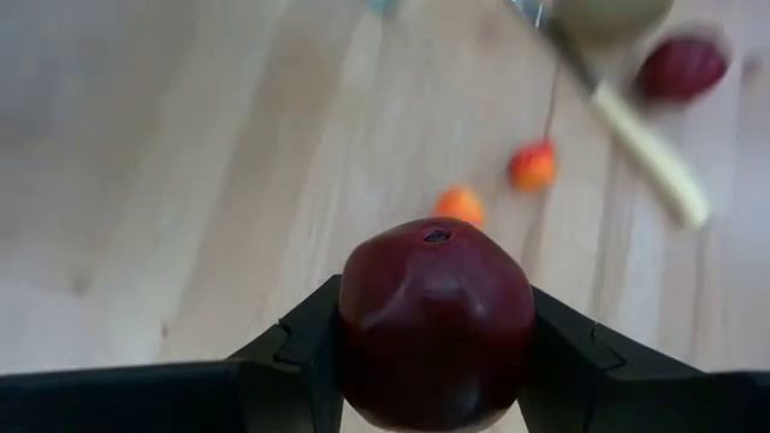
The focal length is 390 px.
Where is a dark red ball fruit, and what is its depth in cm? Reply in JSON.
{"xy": [686, 65], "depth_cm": 23.9}
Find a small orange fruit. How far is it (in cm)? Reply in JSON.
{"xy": [533, 162], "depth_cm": 23.3}
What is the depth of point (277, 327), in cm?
7.4
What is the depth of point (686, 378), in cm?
4.5
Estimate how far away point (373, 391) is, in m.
0.08
